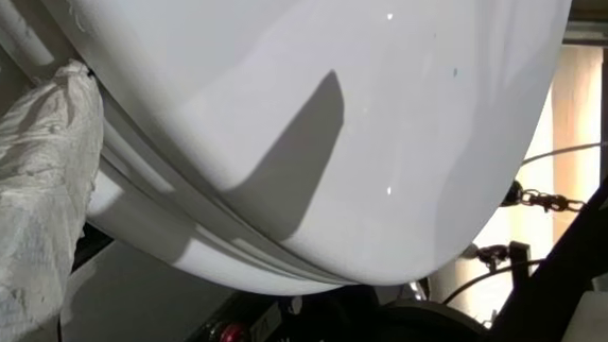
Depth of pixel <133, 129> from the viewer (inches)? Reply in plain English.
Around 5.3 inches.
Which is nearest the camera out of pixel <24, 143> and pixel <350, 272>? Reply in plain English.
Pixel <24, 143> is in front.
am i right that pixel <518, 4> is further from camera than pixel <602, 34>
no
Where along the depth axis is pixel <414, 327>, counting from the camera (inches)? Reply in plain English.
17.7 inches or so.
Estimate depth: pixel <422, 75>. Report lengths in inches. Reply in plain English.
Its depth is about 8.0 inches.
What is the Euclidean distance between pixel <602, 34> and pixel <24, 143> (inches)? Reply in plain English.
Around 50.1 inches.
